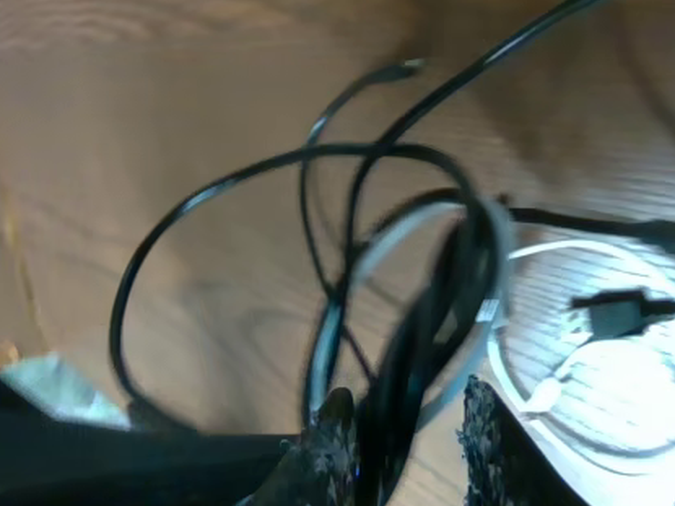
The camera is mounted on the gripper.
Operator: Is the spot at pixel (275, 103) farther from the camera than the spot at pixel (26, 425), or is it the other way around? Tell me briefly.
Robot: The spot at pixel (275, 103) is the farther one.
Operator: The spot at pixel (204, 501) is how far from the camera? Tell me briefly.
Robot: It's about 101 mm away.
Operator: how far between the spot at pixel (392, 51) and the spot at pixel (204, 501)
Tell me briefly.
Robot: It comes to 210 mm.
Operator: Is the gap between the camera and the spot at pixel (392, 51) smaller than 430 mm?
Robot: Yes.
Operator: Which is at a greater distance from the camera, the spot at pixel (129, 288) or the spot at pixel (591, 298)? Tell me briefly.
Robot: The spot at pixel (129, 288), it's more distant.
